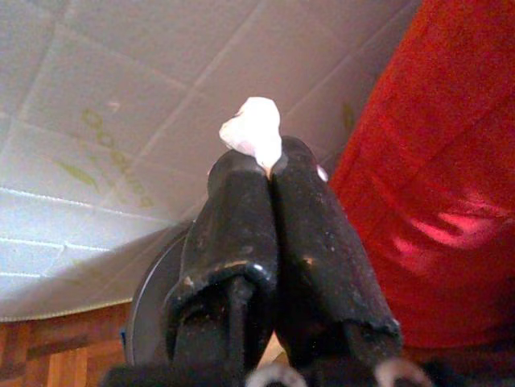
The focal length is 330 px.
How far away from the viewer does the small white scrap sit, in cm? Return JSON.

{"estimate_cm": 7.5}

How wide should I open the fingers to get around the small white scrap, in cm? Return JSON.

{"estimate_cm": 1.4}

